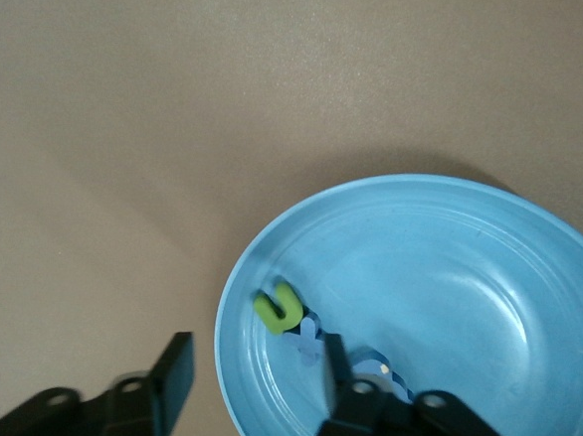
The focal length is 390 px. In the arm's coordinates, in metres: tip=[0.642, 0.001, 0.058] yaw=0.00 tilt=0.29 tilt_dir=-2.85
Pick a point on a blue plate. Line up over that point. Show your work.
Blue plate: pixel (444, 273)
Where the gripper would land: (286, 319)
Offset right in the picture ≈ 0.080 m
Offset up in the picture ≈ 0.029 m
Picture right, in the arm's axes = (cos(yaw), sin(yaw)) = (cos(0.00), sin(0.00)) = (1.000, 0.000)
Picture up, in the arm's axes = (-sin(yaw), cos(yaw)) = (0.000, 1.000)
Move = offset right * picture right + offset up * picture up = 0.080 * (1.000, 0.000) + 0.029 * (0.000, 1.000) = (0.080, 0.029) m
Target = tip + move = (0.642, 0.001) + (0.080, 0.029) = (0.722, 0.030) m
Length of the move = sqrt(0.080^2 + 0.029^2) = 0.085 m
Lined up to begin with (within 0.02 m)? 0.085 >= 0.02, so no
